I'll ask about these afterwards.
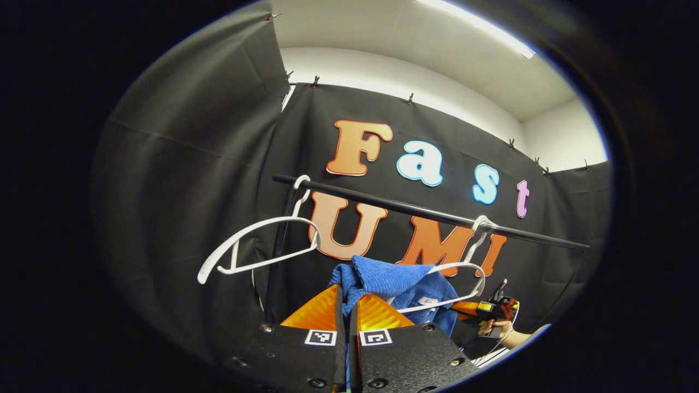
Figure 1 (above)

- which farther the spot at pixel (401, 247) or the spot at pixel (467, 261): the spot at pixel (401, 247)
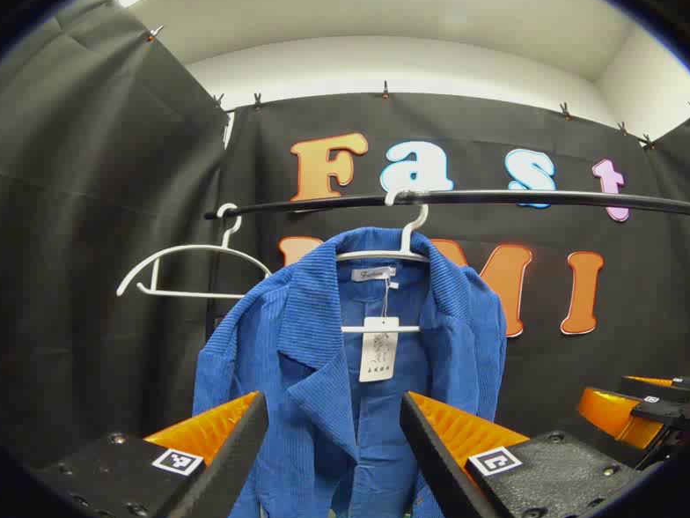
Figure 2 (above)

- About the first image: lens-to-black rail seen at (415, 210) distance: 256 millimeters
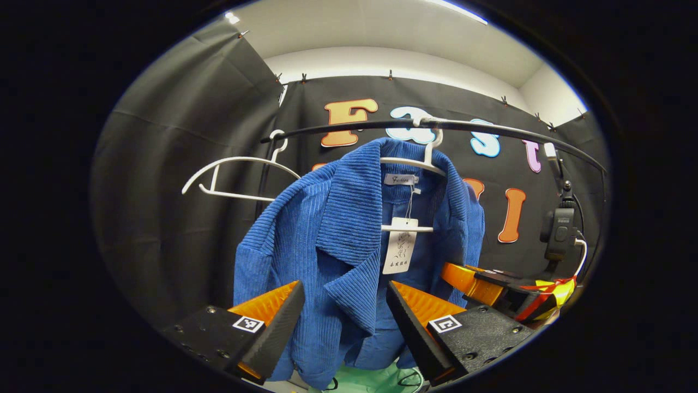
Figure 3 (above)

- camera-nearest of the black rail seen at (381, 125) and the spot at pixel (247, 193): the black rail seen at (381, 125)
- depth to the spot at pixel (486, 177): 596 millimeters
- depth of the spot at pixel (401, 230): 204 millimeters
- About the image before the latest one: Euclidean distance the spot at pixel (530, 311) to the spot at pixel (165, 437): 896 millimeters
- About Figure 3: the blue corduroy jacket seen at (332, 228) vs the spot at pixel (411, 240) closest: the blue corduroy jacket seen at (332, 228)
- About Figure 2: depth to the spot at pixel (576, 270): 646 millimeters
